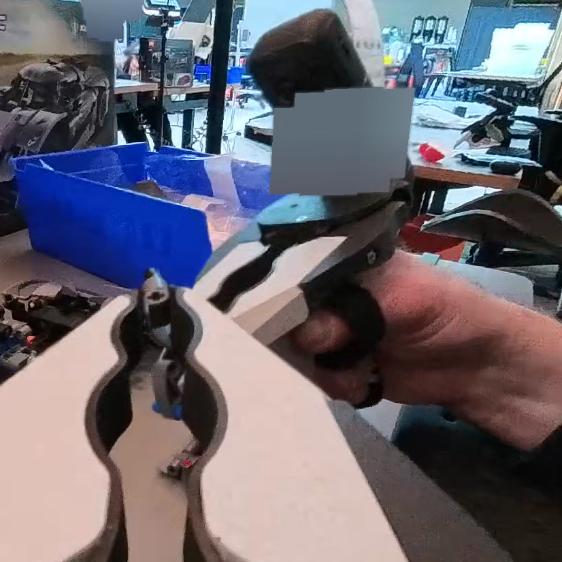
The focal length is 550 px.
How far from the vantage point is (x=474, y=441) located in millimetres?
345

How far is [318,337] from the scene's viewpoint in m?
0.25

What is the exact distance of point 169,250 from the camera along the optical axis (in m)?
0.48

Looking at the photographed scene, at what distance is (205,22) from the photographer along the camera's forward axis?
143.43 inches

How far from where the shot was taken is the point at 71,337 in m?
0.10
